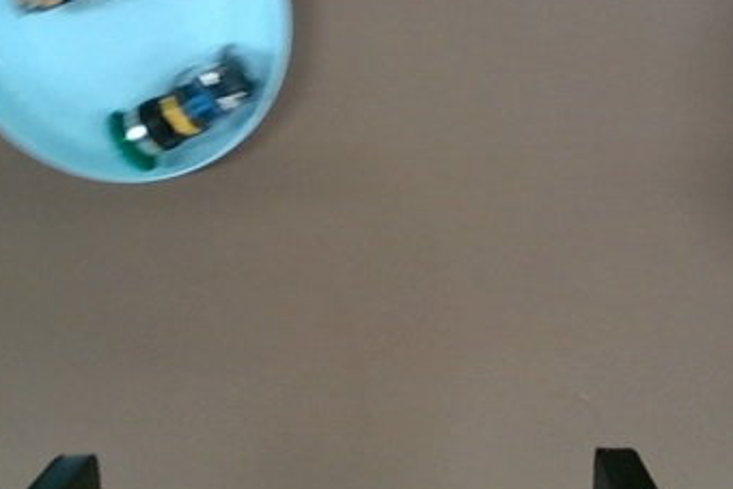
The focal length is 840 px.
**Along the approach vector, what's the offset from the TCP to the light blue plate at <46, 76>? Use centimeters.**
31.3 cm

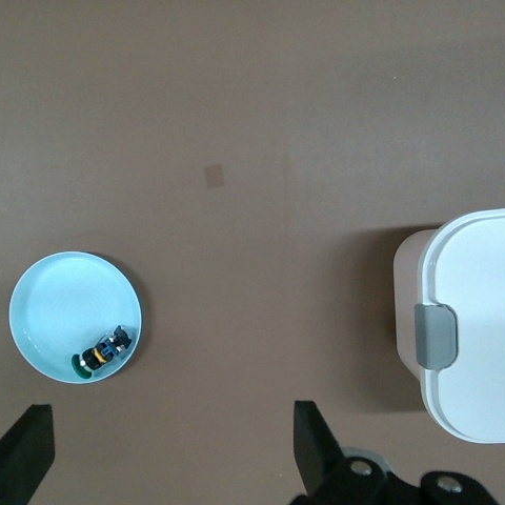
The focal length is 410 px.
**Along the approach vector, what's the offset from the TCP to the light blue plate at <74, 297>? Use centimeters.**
40.6 cm

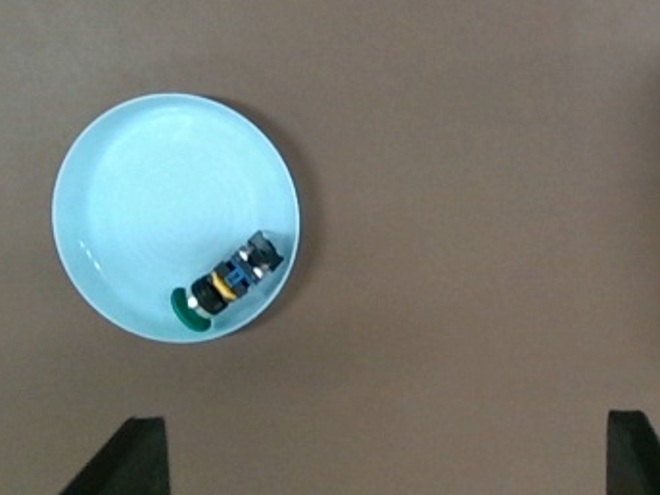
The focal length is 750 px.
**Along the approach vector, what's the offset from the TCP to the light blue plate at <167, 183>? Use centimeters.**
39.5 cm

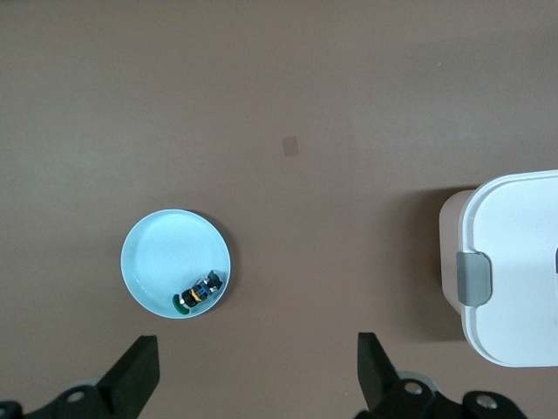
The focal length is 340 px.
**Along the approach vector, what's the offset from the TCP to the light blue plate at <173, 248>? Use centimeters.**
40.6 cm

